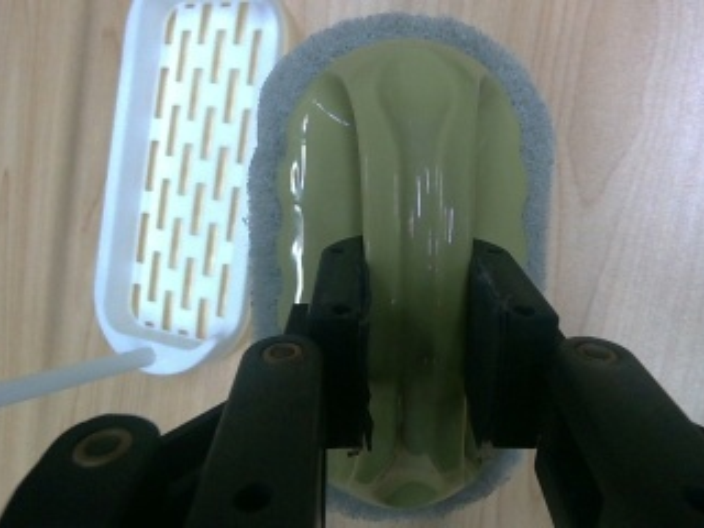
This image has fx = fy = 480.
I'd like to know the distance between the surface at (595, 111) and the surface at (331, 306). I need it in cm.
They're about 13.6cm apart.
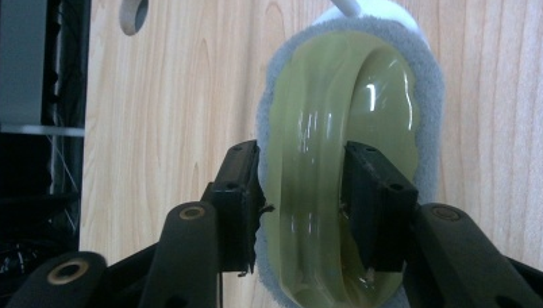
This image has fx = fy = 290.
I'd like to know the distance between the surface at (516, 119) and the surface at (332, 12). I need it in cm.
They're about 9.2cm apart.
